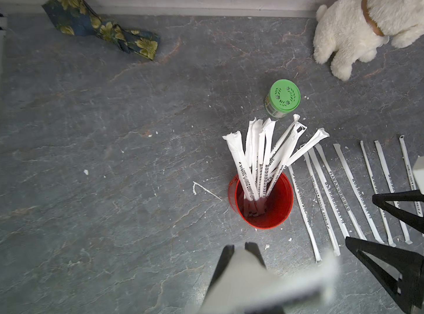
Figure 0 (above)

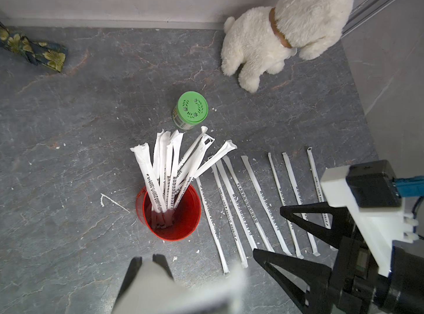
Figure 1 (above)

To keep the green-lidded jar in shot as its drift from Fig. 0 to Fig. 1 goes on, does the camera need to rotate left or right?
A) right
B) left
B
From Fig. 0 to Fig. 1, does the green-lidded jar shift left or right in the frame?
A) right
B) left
B
